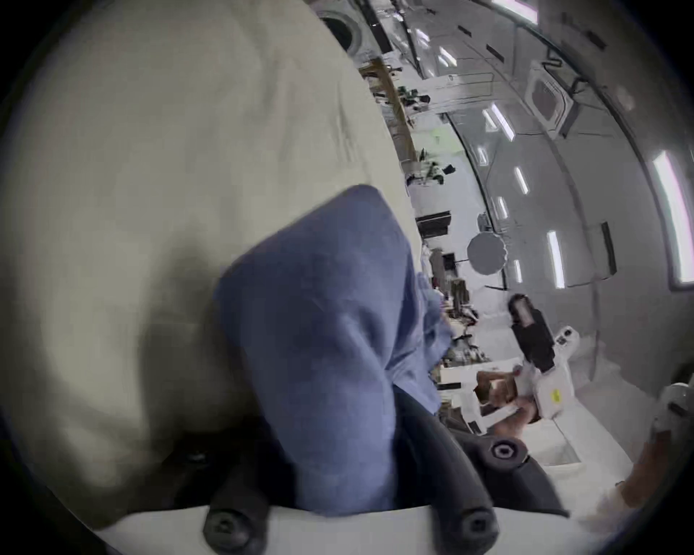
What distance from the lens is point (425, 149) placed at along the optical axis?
4270mm

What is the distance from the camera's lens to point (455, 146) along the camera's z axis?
399.8 centimetres
